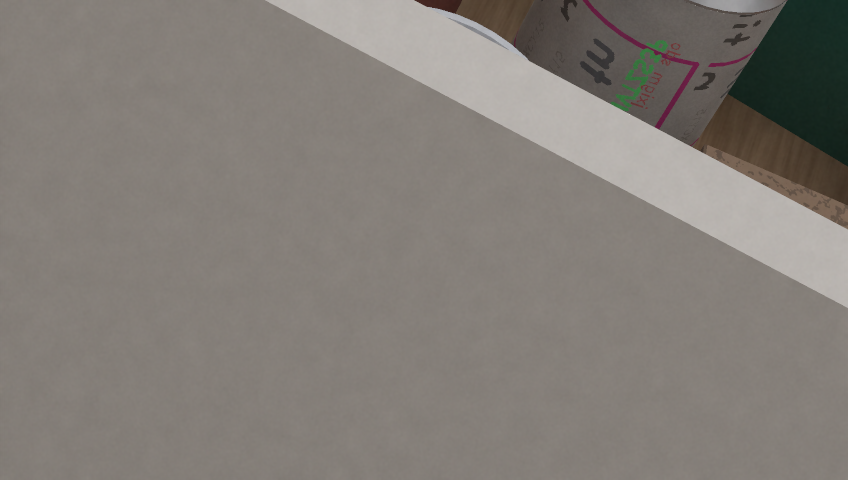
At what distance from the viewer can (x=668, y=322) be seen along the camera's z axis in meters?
0.417

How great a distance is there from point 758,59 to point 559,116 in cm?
48.5

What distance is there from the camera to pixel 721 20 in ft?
2.443

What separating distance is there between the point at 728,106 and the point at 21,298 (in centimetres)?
47.2

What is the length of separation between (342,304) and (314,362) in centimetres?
1.8

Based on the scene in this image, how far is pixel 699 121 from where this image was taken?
78.8 cm

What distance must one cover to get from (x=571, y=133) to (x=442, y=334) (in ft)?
0.171

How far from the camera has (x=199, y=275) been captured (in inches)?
17.57

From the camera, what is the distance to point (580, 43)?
30.17 inches

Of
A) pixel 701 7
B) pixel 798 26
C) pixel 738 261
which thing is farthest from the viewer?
pixel 798 26

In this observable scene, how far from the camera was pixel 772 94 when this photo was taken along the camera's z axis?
0.886 m

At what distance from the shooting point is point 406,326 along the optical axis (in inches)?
17.23

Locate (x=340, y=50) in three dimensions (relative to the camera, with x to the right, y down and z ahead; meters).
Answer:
(-0.015, -0.033, 0.402)

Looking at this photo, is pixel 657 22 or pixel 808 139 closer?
pixel 657 22

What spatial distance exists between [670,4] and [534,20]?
63 mm

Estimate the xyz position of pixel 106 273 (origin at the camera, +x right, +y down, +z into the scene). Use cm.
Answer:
(-6.2, 0.7, 45.4)

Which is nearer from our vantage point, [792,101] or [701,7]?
[701,7]

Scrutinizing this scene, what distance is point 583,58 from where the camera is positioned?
0.768 m

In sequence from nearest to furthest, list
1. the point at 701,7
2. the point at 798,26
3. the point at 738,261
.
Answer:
1. the point at 738,261
2. the point at 701,7
3. the point at 798,26

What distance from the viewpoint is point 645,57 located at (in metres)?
0.757

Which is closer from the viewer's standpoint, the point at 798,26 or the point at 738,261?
the point at 738,261

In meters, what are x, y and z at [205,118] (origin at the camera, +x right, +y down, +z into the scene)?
(-0.040, -0.022, 0.421)

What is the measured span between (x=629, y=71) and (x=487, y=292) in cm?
34.7
